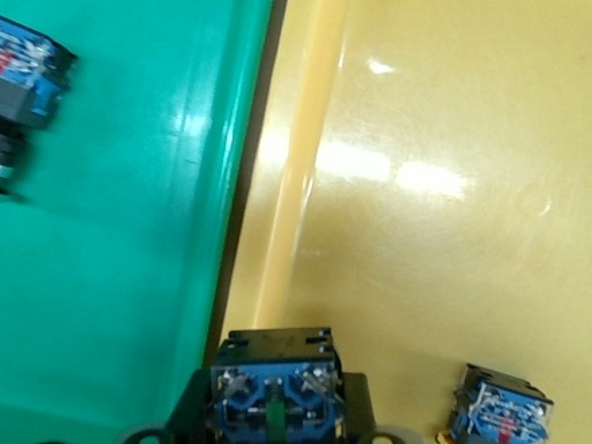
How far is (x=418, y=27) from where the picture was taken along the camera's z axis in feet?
0.801

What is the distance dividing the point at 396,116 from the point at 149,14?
5.04 inches

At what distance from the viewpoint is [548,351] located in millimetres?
253

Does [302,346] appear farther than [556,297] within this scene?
No

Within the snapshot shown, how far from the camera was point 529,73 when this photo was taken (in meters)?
0.243

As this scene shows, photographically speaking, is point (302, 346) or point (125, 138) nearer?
point (302, 346)

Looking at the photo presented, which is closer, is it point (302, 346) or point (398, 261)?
point (302, 346)

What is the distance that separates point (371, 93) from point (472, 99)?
49 mm

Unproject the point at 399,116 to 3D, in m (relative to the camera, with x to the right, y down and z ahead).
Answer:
(0.050, -0.050, 0.248)

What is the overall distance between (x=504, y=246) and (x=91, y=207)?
0.202m

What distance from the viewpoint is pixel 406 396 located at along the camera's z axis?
257 millimetres

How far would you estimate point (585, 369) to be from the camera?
0.253 metres

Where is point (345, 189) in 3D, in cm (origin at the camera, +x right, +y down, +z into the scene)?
(2.4, -1.6, 25.1)

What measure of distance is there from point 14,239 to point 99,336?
0.063m

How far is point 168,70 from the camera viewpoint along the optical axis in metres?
0.252

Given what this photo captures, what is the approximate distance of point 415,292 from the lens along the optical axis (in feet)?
0.831

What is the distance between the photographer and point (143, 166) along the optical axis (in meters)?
0.255

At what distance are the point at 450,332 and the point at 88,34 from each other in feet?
0.747

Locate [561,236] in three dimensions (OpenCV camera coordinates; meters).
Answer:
(0.129, 0.007, 0.248)

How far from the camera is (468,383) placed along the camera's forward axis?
24.5 cm

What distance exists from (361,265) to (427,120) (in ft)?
0.251
